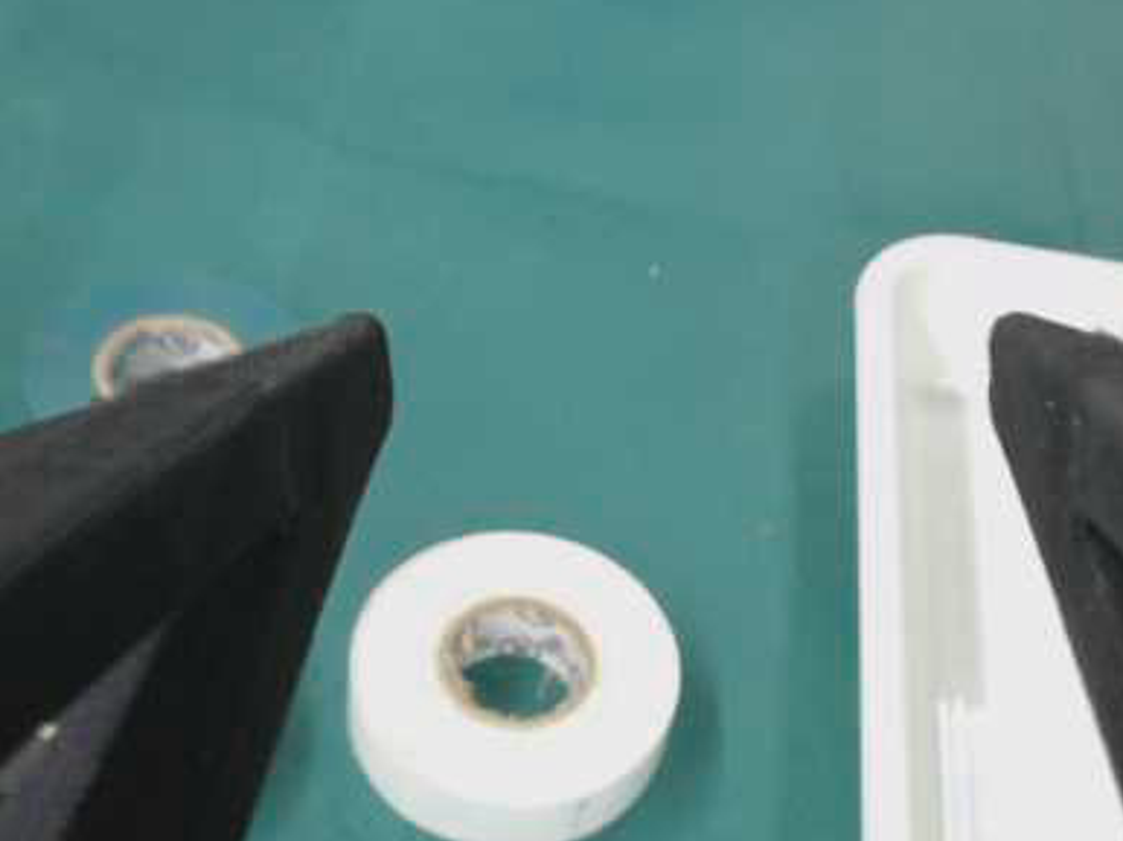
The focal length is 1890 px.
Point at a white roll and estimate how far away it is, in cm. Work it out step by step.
Position in the image: (481, 772)
Edge pixels: (350, 692), (676, 692)
Size in the image = 676 - 350 = 326 px
Actual size: about 7.3 cm
Depth = focal length * actual size / size in the image = 1890 * 7.3 / 326 = 42.3 cm
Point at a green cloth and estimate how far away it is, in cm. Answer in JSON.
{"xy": [181, 7], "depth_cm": 61.3}
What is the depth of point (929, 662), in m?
0.46
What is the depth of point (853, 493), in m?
0.51
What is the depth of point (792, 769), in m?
0.44
